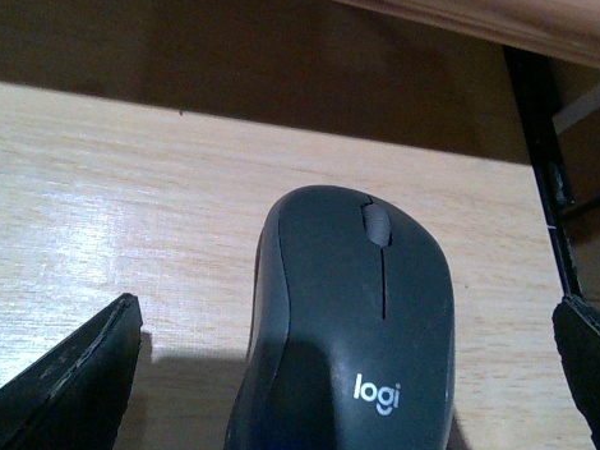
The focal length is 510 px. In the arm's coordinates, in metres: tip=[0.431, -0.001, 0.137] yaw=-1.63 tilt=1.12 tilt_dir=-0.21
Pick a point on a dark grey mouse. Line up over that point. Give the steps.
Dark grey mouse: at (346, 349)
Where the gripper would land: (317, 336)
Error right in the picture ≈ 0.006 m
Error up in the picture ≈ -0.003 m
Picture right, in the arm's axes = (cos(yaw), sin(yaw)) = (cos(-1.63), sin(-1.63)) = (-0.059, -0.998)
Picture up, in the arm's axes = (-sin(yaw), cos(yaw)) = (0.998, -0.059)
Move = error right * picture right + error up * picture up = 0.006 * (-0.059, -0.998) + (-0.003) * (0.998, -0.059) = (-0.003, -0.006) m
Goal = tip + move = (0.431, -0.001) + (-0.003, -0.006) = (0.428, -0.007) m
Length of the move = sqrt((-0.003)^2 + (-0.006)^2) = 0.007 m
Lined up before moving (within 0.02 m)? 0.007 < 0.02, so yes
